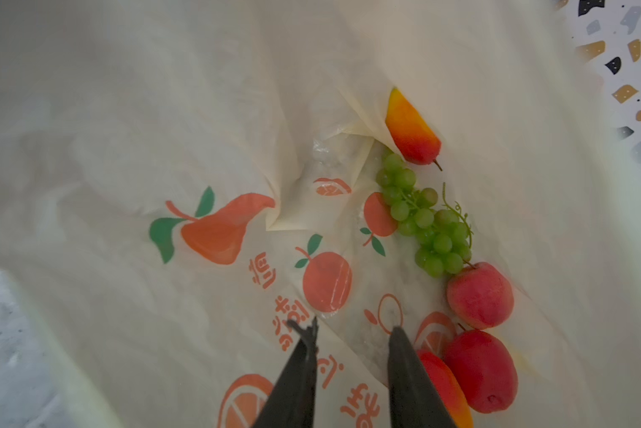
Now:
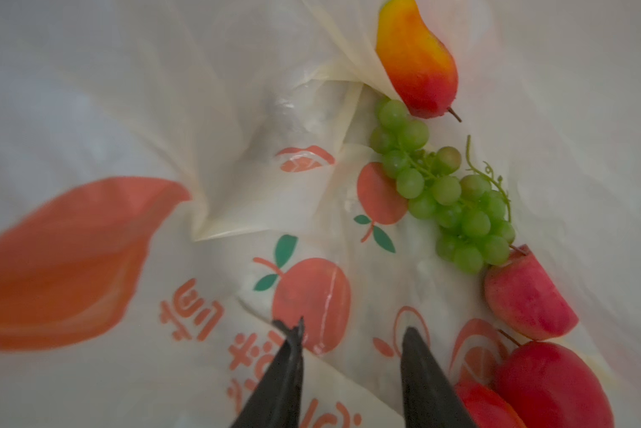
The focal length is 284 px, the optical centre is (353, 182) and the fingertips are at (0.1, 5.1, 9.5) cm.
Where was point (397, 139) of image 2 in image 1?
[394, 179]
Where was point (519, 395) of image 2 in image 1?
[458, 364]
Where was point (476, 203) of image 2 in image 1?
[445, 229]
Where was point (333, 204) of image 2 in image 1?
[347, 218]
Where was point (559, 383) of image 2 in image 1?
[486, 360]
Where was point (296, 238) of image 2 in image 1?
[321, 237]
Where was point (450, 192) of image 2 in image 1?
[426, 219]
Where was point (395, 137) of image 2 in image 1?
[393, 178]
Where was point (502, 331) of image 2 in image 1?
[455, 322]
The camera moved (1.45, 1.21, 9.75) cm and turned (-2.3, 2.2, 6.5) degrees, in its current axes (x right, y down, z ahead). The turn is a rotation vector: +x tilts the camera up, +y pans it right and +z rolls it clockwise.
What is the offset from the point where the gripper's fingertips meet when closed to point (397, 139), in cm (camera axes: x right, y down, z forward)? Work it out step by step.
In image 1: (394, 179)
Lens distortion: small, but non-square pixels can throw off triangulation
Estimated depth: about 20.2 cm
Right of the camera: about 3.1 cm
Down from the camera: about -2.8 cm
From the fingertips = (right, down, depth) - fingertips = (3.1, -2.8, 20.2) - (0.1, 5.1, 9.5) = (3.0, -7.9, 10.7) cm
Would the fingertips close on that exact spot? no
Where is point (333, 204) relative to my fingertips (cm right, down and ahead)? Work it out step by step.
In image 1: (347, 218)
Lens distortion: small
With the camera's turn undone = (347, 218) rotated by (2.3, -2.2, -6.5) degrees = (340, 208)
Parallax in x = 340 - 333 = 7 px, too small to triangulate
Estimated depth: about 17.9 cm
Right of the camera = (x - centre x) * depth / focal length = (333 - 353) * 17.9 / 284 = -1.3 cm
Down from the camera = (y - centre y) * depth / focal length = (204 - 182) * 17.9 / 284 = 1.4 cm
From the fingertips = (right, down, depth) - fingertips = (-1.3, 1.4, 17.9) - (0.1, 5.1, 9.5) = (-1.4, -3.7, 8.4) cm
Would the fingertips close on that exact spot? no
